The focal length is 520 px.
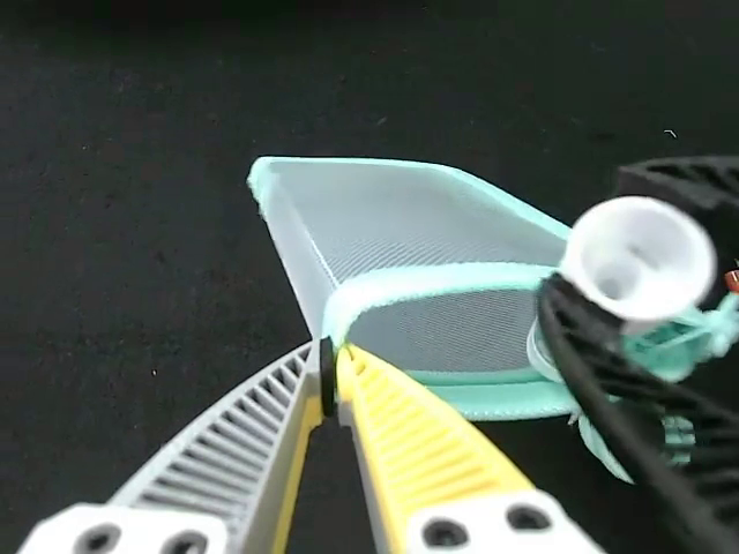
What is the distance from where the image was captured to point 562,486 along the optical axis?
0.26 meters

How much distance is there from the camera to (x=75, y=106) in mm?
365

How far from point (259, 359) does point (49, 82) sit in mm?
263

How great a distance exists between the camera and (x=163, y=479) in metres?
0.08

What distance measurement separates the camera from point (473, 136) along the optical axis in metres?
0.35

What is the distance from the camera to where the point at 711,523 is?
0.07m

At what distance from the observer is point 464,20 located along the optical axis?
0.40 m

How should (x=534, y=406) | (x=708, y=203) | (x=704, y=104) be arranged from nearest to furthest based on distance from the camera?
(x=708, y=203)
(x=534, y=406)
(x=704, y=104)

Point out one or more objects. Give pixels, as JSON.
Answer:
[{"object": "pouch", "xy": [381, 221]}]

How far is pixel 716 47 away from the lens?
386 millimetres

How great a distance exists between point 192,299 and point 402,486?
23.9 centimetres

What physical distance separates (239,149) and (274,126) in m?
0.03

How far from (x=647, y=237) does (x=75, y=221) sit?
12.77 inches

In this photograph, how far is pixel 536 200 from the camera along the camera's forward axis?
13.00 inches

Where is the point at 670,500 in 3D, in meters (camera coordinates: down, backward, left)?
(0.034, -0.077, -0.046)

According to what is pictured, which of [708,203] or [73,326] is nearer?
[708,203]

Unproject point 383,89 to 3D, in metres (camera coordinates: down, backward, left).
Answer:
(-0.127, -0.370, -0.019)

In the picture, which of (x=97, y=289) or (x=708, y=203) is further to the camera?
(x=97, y=289)
